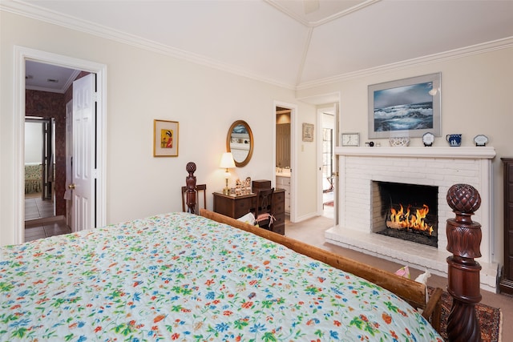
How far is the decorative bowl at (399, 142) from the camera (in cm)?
371.5
